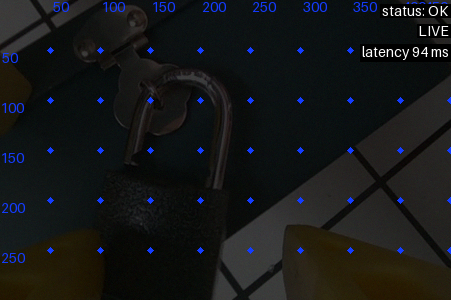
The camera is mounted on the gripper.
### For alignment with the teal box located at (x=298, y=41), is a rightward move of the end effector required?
Yes.

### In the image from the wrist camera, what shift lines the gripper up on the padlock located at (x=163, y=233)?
0.6 cm to the left, then 0.6 cm up.

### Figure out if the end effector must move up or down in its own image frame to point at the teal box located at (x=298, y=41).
Up.

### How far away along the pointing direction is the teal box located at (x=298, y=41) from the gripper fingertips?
4.3 cm.

